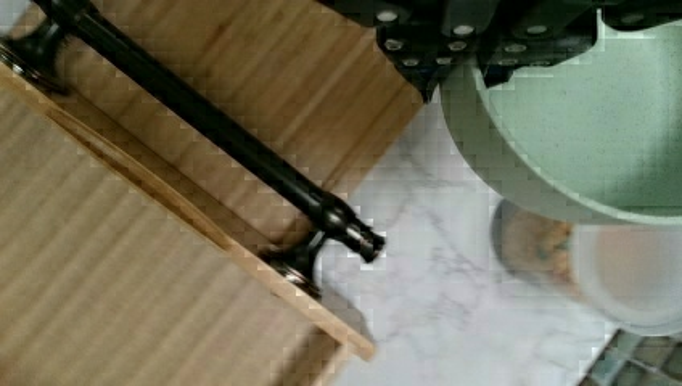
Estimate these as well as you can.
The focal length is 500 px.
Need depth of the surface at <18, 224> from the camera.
39.1 cm
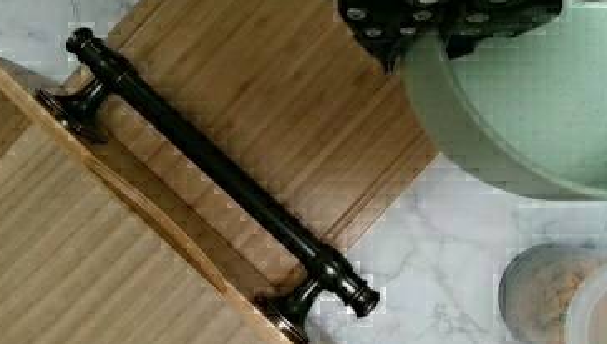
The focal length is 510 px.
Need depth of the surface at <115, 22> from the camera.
49.2 cm
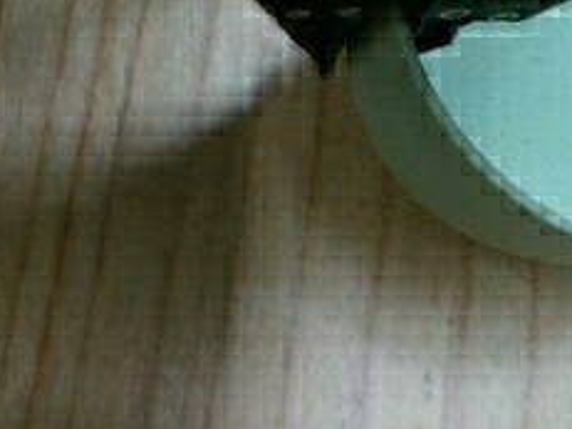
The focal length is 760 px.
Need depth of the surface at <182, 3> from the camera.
22.1 cm
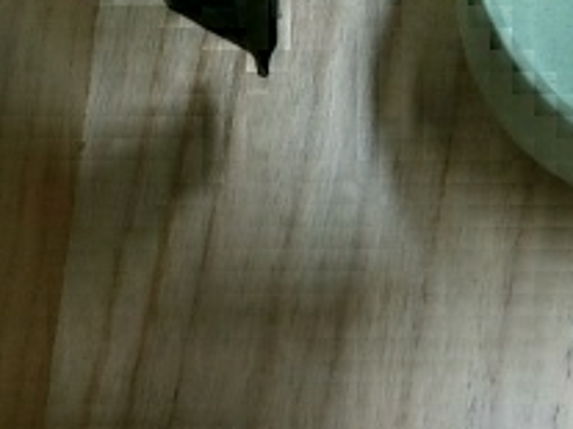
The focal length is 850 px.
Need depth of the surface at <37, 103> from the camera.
18.6 cm
